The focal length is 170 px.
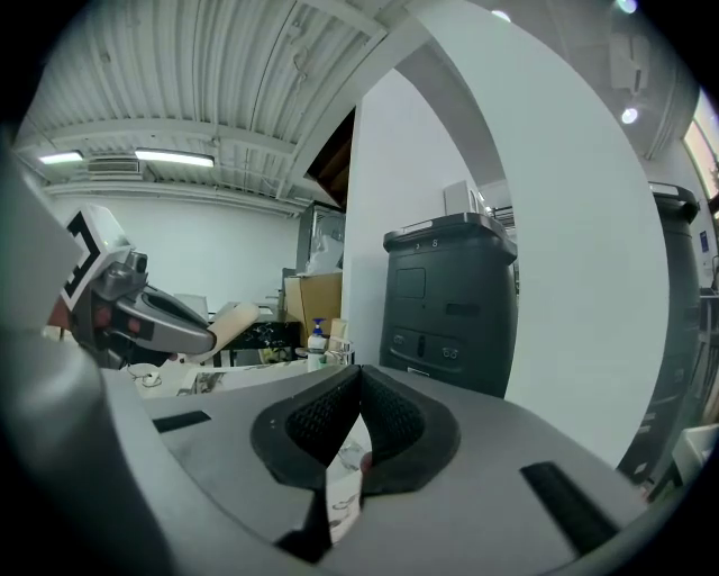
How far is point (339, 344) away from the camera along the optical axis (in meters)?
0.404

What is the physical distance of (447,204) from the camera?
160.7 cm

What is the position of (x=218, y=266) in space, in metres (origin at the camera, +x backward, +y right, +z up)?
(-2.723, -2.756, 0.350)

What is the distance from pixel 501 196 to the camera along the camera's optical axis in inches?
144.03

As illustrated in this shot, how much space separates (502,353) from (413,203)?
1.234m

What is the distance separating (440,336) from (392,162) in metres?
1.283

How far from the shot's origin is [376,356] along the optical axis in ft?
3.354

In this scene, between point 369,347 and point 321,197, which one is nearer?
point 369,347

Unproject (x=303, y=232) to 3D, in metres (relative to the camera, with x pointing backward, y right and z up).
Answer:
(-1.938, -0.682, 0.623)

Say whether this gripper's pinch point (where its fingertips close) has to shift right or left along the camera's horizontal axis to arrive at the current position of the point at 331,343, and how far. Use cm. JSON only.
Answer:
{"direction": "left", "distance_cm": 7.5}

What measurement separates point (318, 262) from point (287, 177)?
1.640 metres

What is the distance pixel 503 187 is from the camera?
11.601 ft

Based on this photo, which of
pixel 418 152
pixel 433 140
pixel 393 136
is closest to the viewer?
pixel 393 136

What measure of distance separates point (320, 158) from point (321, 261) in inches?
61.65

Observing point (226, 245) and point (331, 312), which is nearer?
point (331, 312)

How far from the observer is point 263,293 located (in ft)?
10.453

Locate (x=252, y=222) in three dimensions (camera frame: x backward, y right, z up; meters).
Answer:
(-3.083, -2.264, 1.293)

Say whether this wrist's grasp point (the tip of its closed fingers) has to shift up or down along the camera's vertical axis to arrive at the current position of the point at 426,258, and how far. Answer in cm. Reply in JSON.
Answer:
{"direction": "up", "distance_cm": 15.8}

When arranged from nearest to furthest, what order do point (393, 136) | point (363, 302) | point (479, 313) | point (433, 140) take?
point (479, 313) → point (363, 302) → point (393, 136) → point (433, 140)

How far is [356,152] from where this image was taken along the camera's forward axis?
3.261 ft

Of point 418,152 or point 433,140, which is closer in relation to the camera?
point 418,152

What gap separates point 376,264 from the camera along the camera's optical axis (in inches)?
41.18

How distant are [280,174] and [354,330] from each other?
9.849 ft

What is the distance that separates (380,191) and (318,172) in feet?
5.940

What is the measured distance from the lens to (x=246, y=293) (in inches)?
118.22

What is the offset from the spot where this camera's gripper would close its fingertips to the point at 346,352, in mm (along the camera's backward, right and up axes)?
(-278, -26, -109)

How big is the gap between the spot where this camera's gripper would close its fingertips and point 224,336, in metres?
0.152
